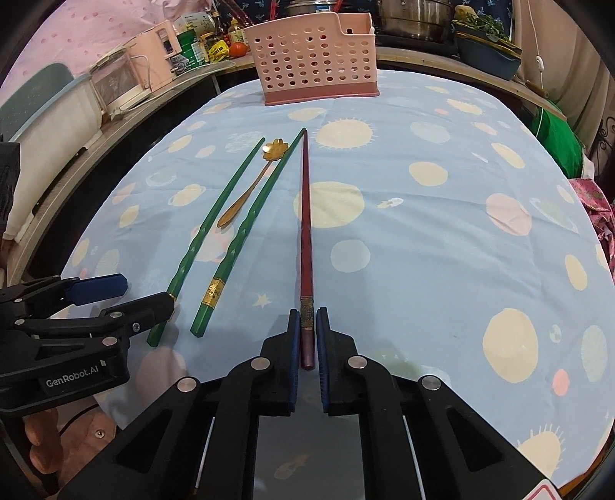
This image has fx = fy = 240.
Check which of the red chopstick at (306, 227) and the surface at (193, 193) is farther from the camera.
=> The surface at (193, 193).
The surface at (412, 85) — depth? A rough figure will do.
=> 13 inches.
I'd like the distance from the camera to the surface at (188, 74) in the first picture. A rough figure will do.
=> 21 inches.
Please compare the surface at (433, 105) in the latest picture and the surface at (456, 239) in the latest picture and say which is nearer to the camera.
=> The surface at (456, 239) in the latest picture.
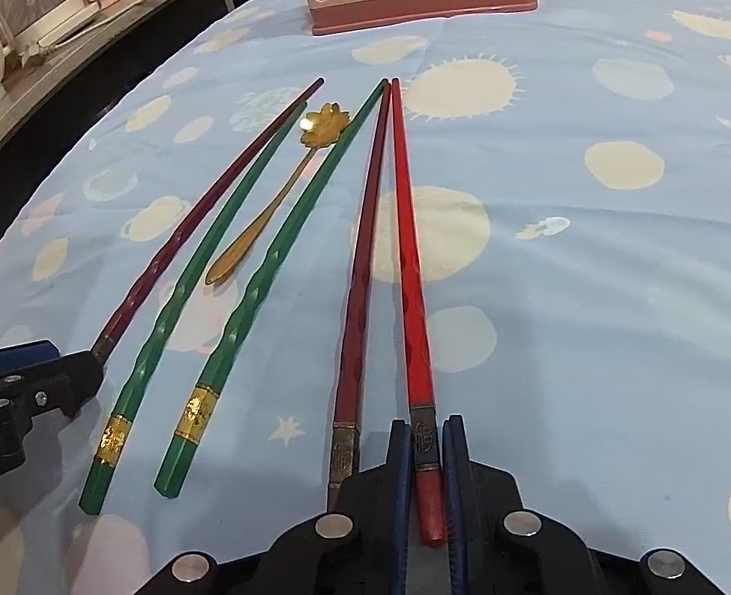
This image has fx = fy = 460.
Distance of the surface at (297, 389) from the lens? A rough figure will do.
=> 6 inches.
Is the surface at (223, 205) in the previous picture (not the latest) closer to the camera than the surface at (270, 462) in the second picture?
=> Nope.
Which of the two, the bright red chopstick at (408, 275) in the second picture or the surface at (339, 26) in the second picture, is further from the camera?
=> The surface at (339, 26) in the second picture.
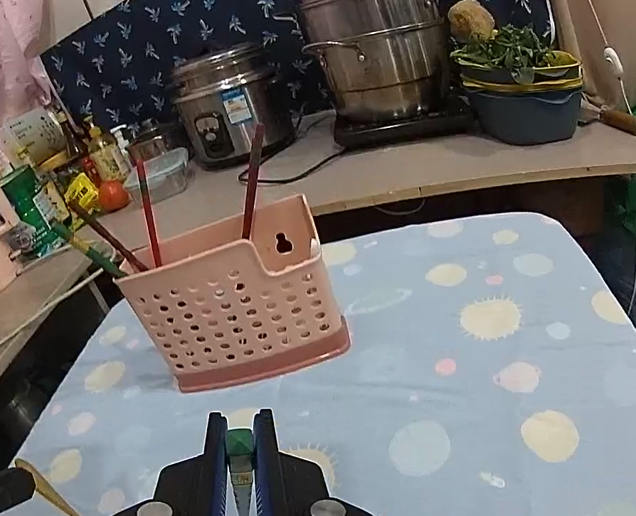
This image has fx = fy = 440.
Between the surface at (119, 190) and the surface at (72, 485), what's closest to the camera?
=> The surface at (72, 485).
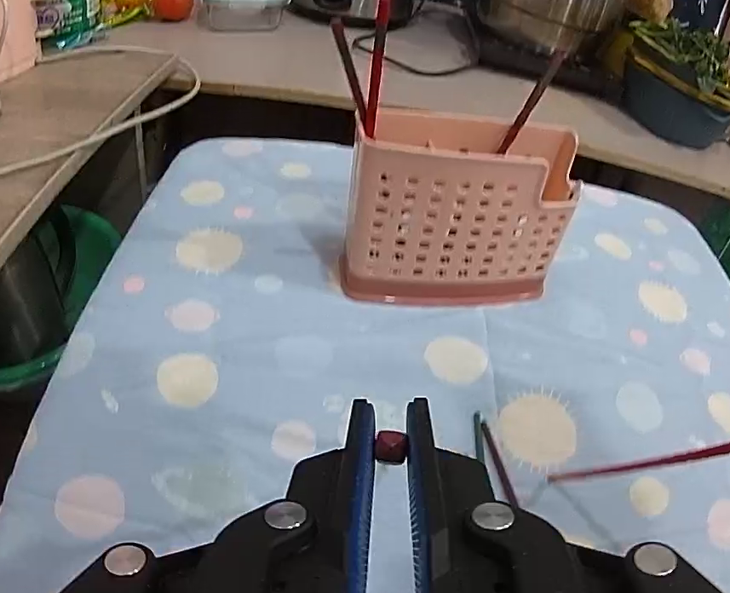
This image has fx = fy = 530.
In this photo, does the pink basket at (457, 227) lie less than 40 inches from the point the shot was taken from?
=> Yep.
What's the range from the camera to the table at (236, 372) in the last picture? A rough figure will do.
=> 15 inches.
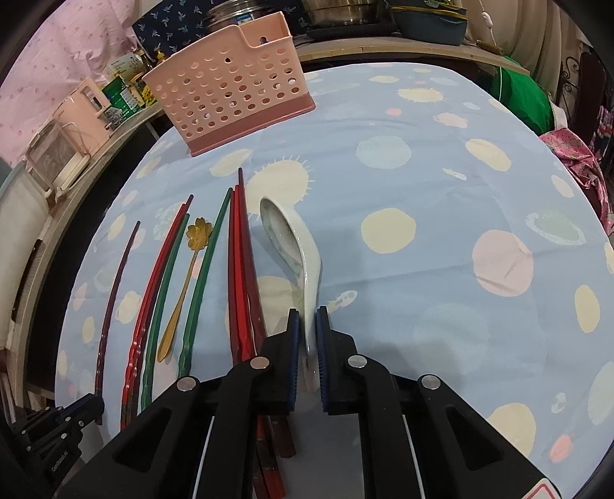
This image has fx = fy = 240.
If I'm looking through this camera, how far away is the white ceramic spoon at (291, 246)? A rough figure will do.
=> 6 inches.
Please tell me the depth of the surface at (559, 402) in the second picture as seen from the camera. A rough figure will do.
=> 5 inches.
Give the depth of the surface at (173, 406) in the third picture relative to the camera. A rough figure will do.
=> 16 inches.
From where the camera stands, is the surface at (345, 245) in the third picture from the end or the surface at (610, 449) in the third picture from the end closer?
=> The surface at (610, 449) in the third picture from the end.
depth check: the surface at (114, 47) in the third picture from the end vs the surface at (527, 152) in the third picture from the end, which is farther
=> The surface at (114, 47) in the third picture from the end.
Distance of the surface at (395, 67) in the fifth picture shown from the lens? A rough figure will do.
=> 13 inches.
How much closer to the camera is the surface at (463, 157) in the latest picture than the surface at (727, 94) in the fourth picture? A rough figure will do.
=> 20 inches.
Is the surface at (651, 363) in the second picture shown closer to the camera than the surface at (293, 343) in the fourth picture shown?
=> Yep.
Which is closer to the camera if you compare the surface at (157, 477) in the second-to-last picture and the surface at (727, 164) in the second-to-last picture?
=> The surface at (157, 477) in the second-to-last picture.
